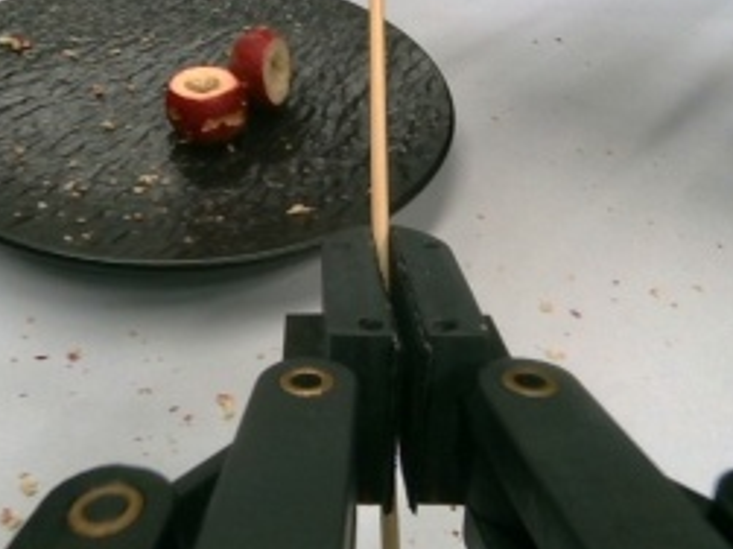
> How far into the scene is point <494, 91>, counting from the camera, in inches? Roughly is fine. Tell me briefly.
Point <494, 91> appears at a camera distance of 12 in.
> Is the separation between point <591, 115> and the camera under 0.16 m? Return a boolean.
false
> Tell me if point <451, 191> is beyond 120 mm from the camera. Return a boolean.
true
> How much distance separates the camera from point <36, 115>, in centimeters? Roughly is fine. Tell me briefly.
Point <36, 115> appears at a camera distance of 23 cm.
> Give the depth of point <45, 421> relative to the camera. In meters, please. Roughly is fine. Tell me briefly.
Point <45, 421> has a depth from the camera of 0.16 m.
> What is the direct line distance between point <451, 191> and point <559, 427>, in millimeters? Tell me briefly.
A string stretched from point <451, 191> to point <559, 427> would measure 192 mm.
